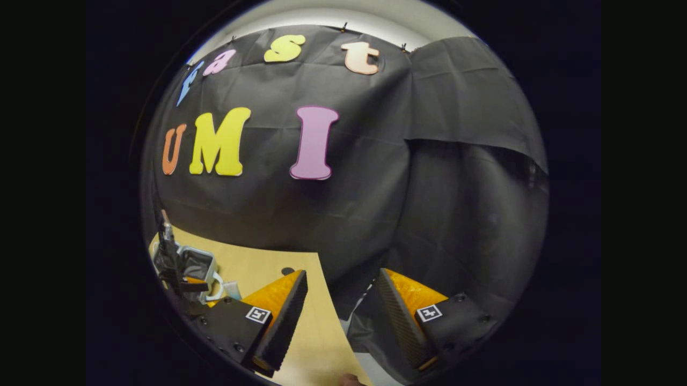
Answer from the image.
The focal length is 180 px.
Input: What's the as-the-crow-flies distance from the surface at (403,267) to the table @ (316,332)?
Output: Best guess: 22.2 inches.
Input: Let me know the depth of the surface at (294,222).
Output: About 28.6 inches from the camera.
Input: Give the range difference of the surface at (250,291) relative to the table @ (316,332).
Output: 4.4 inches behind.
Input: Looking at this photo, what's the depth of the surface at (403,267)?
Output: 30.8 inches from the camera.
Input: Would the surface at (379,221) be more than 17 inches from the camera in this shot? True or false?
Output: True.
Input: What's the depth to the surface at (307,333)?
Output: 14.2 inches from the camera.
